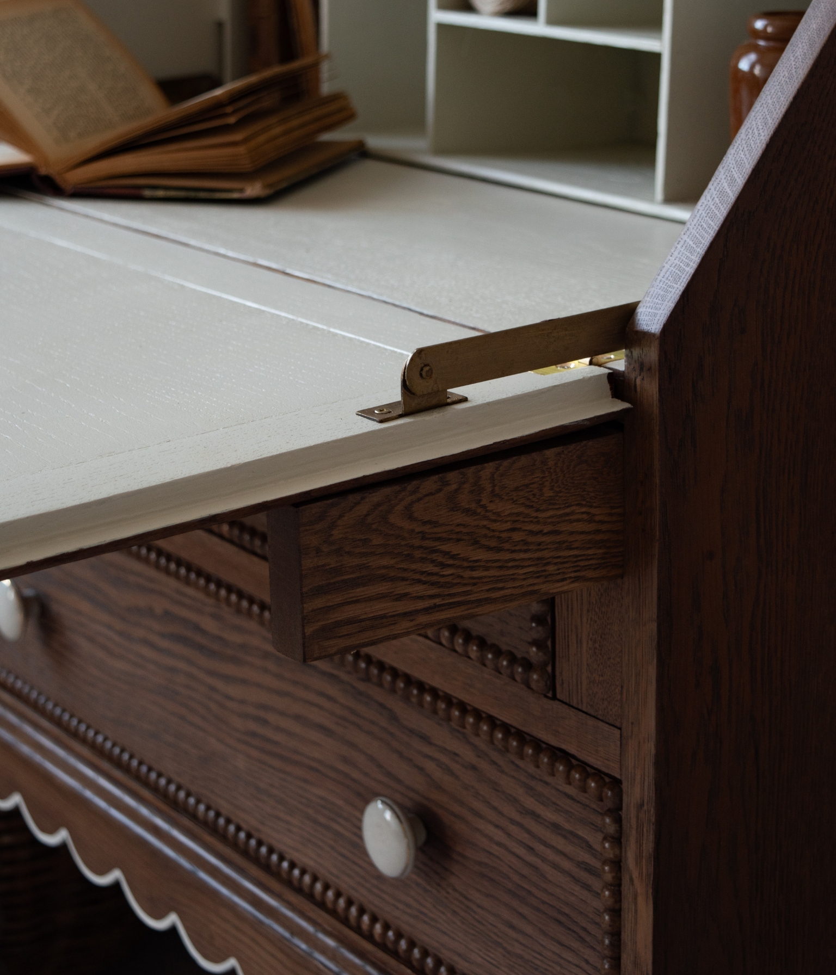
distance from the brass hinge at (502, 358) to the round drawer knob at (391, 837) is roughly 0.29 m
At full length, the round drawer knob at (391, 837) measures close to 0.04 m.
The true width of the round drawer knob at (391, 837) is 0.03 m.
